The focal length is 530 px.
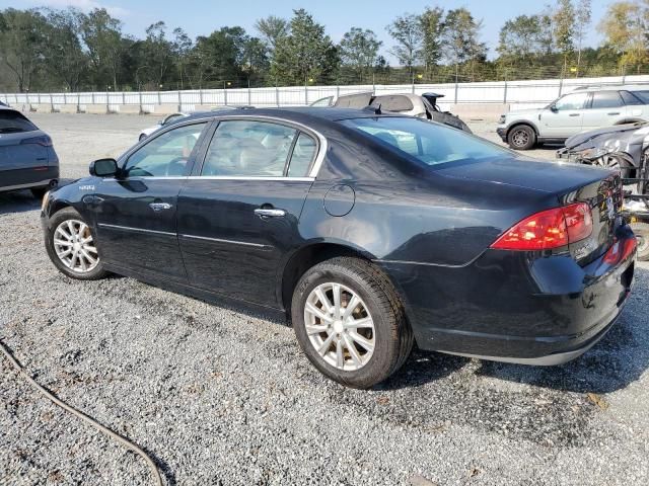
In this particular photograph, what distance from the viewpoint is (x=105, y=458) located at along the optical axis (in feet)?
8.09

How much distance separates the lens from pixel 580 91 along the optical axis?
14.0m

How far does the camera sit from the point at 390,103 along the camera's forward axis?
37.1ft

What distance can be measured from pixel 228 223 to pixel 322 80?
57.8 m

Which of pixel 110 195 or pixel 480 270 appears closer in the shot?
pixel 480 270

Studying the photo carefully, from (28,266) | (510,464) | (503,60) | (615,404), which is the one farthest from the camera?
(503,60)

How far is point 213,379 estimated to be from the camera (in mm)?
3186

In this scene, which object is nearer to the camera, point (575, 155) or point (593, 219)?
point (593, 219)

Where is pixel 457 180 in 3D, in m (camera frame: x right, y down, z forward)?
(0.69, -0.32, 2.76)

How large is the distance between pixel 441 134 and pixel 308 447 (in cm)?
229

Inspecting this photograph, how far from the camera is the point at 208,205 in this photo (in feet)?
11.5

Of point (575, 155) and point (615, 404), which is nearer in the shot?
point (615, 404)

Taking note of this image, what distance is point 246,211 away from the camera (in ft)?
10.8

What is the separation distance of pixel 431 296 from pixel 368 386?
673 mm

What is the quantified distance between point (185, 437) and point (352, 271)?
3.90 feet

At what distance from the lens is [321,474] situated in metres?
2.35

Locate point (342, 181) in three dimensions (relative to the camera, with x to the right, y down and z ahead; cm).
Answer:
(10, -35, 300)

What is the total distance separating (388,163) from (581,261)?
110 cm

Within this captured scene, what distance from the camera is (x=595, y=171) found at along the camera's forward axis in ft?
9.95

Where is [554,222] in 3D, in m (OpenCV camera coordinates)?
(1.08, -0.10, 2.49)

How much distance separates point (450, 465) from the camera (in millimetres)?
2387

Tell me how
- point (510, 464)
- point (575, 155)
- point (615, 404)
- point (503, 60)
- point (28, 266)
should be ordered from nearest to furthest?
point (510, 464), point (615, 404), point (28, 266), point (575, 155), point (503, 60)

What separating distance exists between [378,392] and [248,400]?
0.73 metres
